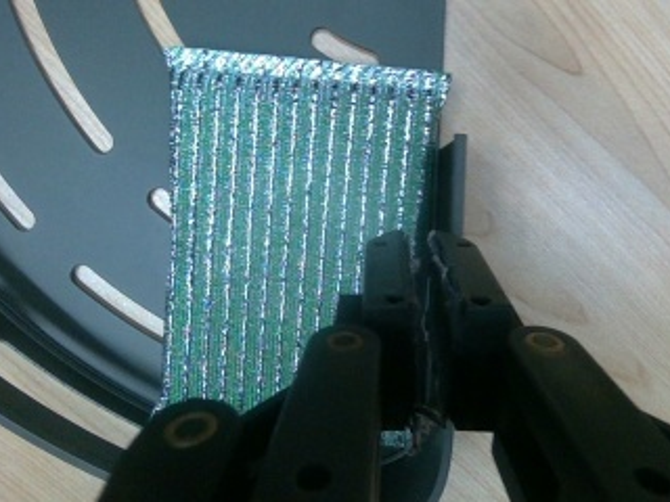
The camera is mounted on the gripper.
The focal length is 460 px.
Tell me the distance from the camera to the point at (493, 471). Report lengths in centimeters. Answer in JSON.
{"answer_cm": 17.5}
Tell me the distance from the camera to the point at (524, 239). Report lengths in centimeters. Answer in JSON.
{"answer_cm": 16.5}
Tell me the distance from the camera to the point at (333, 76). Report lengths in centimeters. Answer in JSON.
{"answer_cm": 14.6}
Tell me the distance from the camera to the point at (124, 298). Report lengths in centimeters. Answer in JSON.
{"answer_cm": 17.4}
Tell me the distance from the camera to the point at (304, 130). Report lengths in centimeters. Answer in JSON.
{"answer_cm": 14.9}
Tell me the distance from the camera to the point at (241, 32). Report lengths in centimeters. Answer in JSON.
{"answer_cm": 16.1}
Taking depth into account, what's the distance between the point at (241, 32) and the point at (304, 130) in centimeters? Answer in JSON.
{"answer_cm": 4.5}
Can you tell how far the point at (36, 277) is from the camera in centimeters? Answer in JSON.
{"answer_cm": 17.4}
